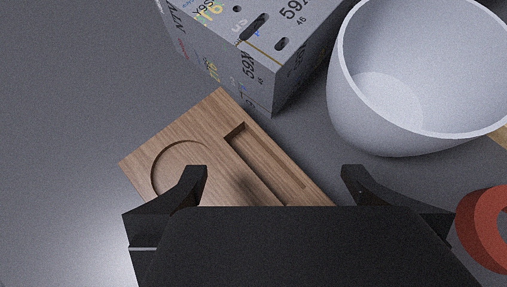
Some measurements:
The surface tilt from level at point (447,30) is 85 deg.
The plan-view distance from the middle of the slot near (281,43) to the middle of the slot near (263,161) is 7 cm.
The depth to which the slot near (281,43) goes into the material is 1 cm.
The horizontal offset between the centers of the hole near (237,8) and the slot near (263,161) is 10 cm.
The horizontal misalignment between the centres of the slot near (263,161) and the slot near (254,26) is 9 cm.
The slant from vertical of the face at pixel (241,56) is 0 deg.
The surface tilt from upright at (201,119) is 90 deg.
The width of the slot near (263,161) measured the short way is 2 cm.
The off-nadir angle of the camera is 20 deg.
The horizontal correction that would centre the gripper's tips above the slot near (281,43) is 9 cm.
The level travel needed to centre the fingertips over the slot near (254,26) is 10 cm.
